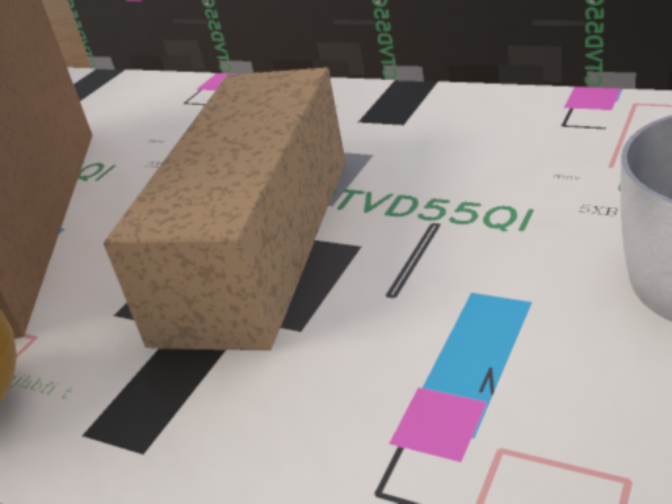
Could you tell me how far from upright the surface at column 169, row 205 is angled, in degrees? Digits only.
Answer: 90
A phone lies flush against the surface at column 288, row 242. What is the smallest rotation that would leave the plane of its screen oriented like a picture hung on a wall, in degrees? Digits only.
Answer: 0
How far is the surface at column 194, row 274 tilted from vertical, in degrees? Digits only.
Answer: 0
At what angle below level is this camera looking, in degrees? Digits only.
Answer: 35
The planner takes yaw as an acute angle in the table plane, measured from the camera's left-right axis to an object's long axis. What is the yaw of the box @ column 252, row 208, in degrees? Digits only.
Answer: 78
